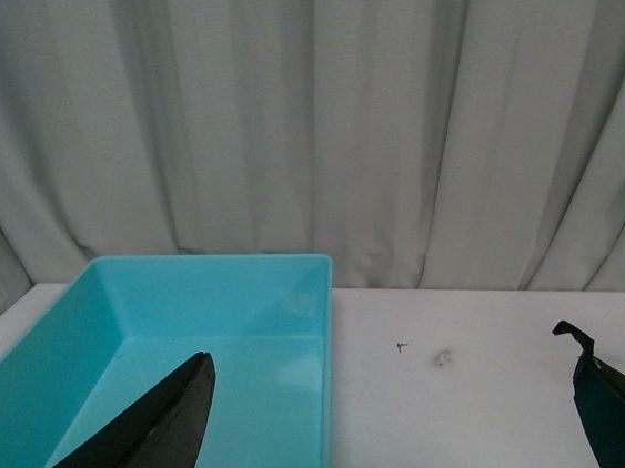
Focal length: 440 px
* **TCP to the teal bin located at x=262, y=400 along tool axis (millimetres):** 218
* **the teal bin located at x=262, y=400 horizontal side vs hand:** left
